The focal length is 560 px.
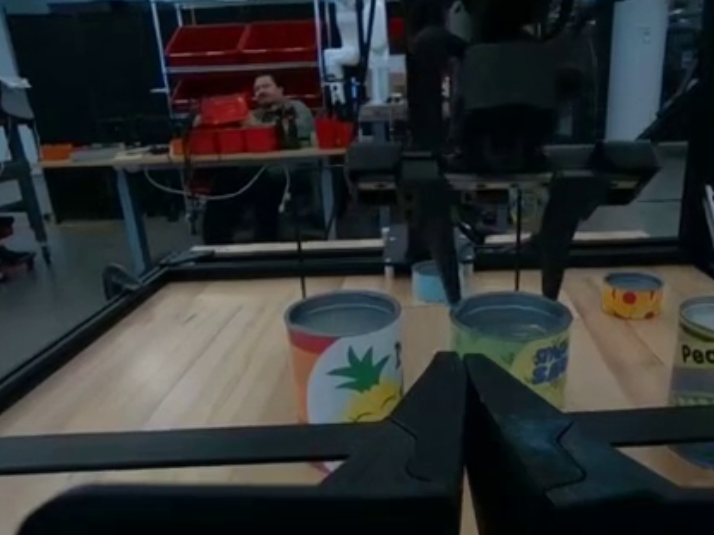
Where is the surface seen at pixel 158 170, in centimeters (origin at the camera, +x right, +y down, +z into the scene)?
(-130.2, -64.0, 388.8)

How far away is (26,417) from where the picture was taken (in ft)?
1.654

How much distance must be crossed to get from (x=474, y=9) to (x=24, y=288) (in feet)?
14.174

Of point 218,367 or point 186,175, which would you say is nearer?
point 218,367

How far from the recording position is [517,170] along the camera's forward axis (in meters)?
0.326

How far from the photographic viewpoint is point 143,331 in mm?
668

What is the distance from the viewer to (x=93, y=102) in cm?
456.7

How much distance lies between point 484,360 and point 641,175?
0.857ft

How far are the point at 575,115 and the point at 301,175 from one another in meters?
3.382

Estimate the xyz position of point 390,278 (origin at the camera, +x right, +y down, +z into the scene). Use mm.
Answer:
(48, 16, 766)

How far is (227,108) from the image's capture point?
3.523 metres

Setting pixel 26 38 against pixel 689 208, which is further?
pixel 26 38

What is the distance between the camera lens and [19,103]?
4024 millimetres

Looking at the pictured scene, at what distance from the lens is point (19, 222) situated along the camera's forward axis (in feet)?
16.210

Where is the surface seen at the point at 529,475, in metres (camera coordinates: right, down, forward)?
(0.020, 0.024, 0.061)

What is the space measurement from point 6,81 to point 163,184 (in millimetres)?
1143

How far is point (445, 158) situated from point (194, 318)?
0.457 metres

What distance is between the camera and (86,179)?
5.342m

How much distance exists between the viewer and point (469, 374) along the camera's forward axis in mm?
91

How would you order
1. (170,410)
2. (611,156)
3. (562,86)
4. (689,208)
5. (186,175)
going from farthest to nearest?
(186,175) > (689,208) > (170,410) > (611,156) > (562,86)

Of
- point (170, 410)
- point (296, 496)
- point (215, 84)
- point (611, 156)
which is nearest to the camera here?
point (296, 496)

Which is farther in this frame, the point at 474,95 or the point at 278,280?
the point at 278,280

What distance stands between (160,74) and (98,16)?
56.9 centimetres
